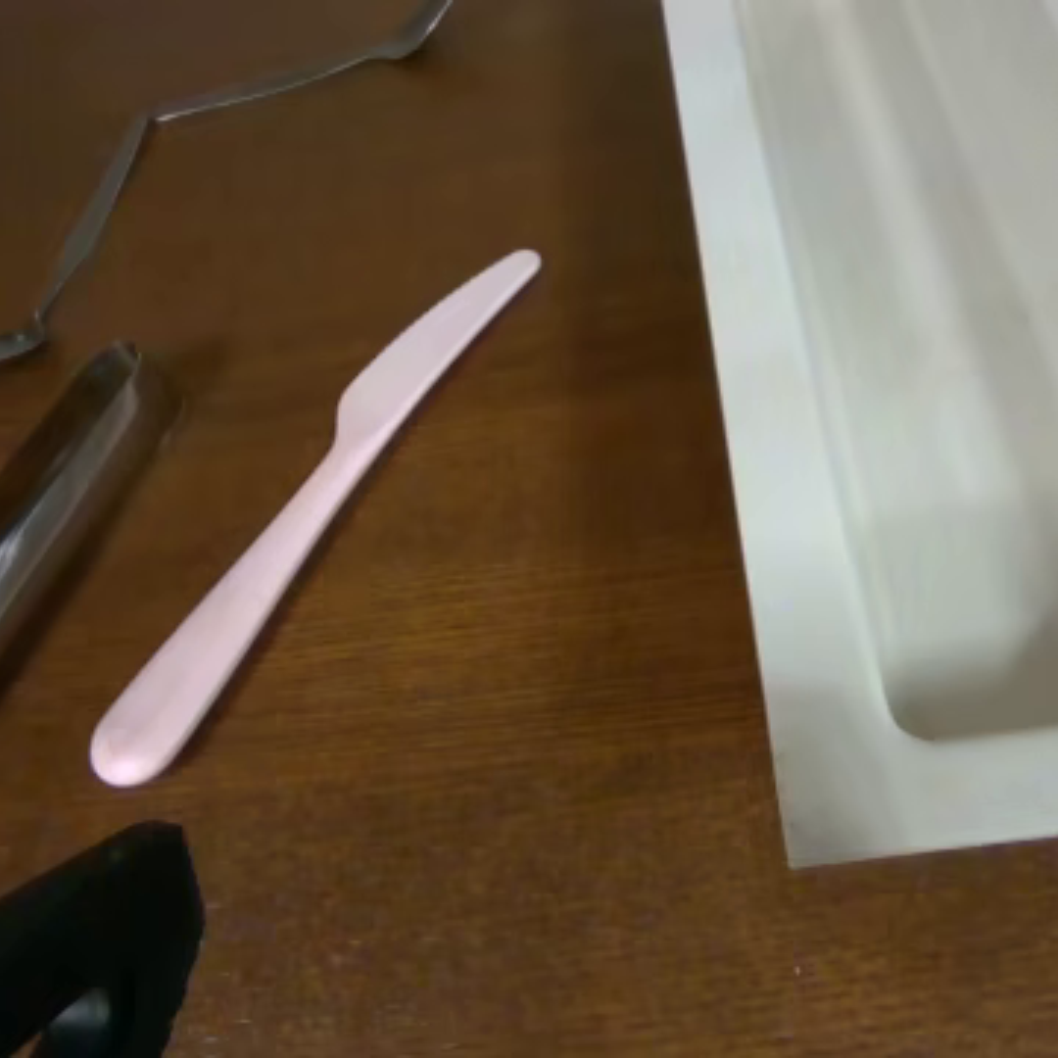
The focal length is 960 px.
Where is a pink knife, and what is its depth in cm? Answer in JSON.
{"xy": [145, 730], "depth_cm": 21.5}
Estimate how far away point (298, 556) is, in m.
0.23
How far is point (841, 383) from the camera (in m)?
0.24
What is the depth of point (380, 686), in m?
0.22
